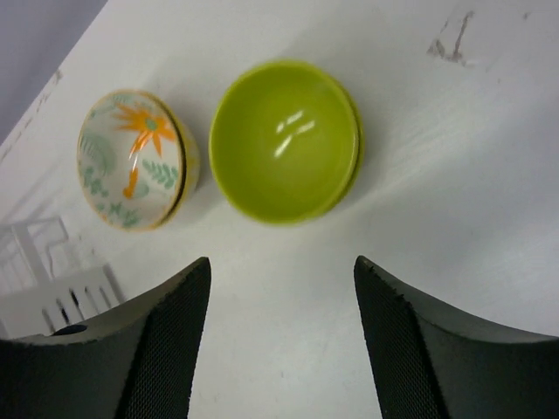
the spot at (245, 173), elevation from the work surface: 4.6 cm
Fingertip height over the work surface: 15.0 cm
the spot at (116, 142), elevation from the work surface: 4.0 cm
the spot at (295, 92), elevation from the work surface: 4.3 cm
